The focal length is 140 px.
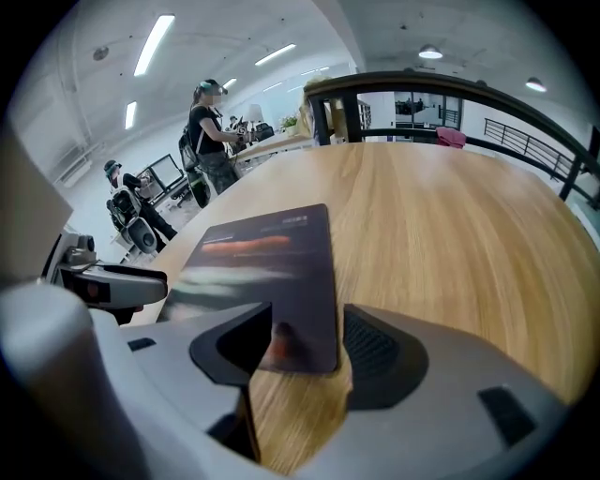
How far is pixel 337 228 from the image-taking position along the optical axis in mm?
169

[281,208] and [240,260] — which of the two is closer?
[240,260]

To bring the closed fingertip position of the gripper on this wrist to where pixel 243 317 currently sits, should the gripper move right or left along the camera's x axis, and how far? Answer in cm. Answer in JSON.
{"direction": "left", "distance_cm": 2.7}

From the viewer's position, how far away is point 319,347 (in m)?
0.087

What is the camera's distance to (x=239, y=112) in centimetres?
335.6

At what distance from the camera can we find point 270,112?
3.878 meters

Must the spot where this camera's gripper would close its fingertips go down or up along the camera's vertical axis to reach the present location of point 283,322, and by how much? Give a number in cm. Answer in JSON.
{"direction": "down", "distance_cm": 2.0}

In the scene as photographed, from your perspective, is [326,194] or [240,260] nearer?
[240,260]

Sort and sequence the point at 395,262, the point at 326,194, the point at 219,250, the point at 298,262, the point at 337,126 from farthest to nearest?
the point at 337,126 → the point at 326,194 → the point at 219,250 → the point at 298,262 → the point at 395,262

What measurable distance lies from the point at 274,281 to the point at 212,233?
0.600 ft

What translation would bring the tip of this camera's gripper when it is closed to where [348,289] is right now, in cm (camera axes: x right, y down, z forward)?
(4.6, -0.6, 0.8)

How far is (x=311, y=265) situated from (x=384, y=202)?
14.0cm

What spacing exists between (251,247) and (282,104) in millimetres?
5539

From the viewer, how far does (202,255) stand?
200 mm

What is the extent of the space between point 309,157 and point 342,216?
32.6 cm

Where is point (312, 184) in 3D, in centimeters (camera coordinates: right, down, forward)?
(1.9, -10.3, 27.3)

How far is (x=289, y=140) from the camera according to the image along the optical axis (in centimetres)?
92.7

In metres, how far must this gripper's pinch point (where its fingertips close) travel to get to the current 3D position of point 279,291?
0.027

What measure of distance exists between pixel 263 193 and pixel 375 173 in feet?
0.780

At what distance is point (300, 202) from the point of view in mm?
232

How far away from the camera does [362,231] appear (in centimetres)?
15.7

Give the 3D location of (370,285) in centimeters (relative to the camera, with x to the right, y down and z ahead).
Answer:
(5.8, 4.4, 11.1)

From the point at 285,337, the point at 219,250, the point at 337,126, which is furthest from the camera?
the point at 337,126

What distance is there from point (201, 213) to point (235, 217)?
182 mm

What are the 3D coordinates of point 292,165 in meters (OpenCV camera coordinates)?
(-0.035, -0.214, 0.405)

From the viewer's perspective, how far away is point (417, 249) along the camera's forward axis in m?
0.120

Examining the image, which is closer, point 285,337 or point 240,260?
point 285,337
